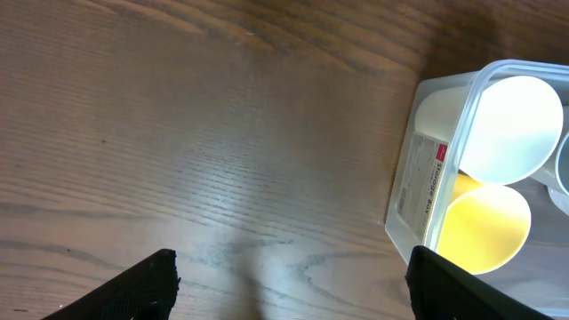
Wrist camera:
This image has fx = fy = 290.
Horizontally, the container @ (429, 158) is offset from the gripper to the right.
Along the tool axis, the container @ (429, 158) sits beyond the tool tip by 5.3 inches.
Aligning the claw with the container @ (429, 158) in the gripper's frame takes 4.5 inches to the right and 1.1 inches down.
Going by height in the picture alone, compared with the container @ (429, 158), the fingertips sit lower.
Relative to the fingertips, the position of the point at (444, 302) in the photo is lower.
